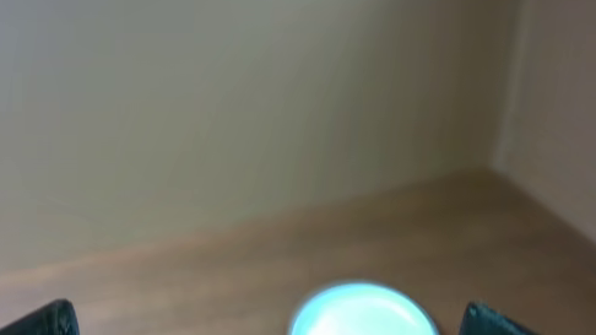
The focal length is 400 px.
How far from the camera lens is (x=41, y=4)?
53.5cm

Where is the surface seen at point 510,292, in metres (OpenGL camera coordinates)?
(0.303, -0.179, -0.585)

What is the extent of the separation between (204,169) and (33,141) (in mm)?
286

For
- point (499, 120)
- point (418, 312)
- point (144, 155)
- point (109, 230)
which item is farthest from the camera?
point (499, 120)

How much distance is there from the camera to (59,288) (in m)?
0.68

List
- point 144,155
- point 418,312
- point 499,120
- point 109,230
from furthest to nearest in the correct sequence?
point 499,120 > point 109,230 > point 144,155 > point 418,312

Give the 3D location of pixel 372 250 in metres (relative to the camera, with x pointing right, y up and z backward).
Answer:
(0.125, -0.143, -0.688)

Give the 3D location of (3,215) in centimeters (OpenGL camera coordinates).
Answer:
(-53.2, -8.6, -67.3)

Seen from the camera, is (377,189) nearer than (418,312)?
No

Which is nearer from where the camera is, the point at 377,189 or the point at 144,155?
the point at 144,155

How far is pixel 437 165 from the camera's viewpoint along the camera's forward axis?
2.758 ft

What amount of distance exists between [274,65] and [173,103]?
0.18 m

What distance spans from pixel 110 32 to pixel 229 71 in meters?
0.19

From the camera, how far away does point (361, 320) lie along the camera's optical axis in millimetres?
555

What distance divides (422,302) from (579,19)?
0.49 meters

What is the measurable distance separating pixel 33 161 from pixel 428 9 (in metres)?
0.71

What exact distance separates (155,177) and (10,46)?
11.73 inches

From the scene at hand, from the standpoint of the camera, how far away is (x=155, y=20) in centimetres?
58.3

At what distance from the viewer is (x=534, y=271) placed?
2.018ft

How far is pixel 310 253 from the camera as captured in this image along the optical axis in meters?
0.70

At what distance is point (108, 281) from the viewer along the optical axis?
0.69 meters

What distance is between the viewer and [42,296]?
66.8 cm

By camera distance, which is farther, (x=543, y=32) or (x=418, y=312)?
(x=543, y=32)
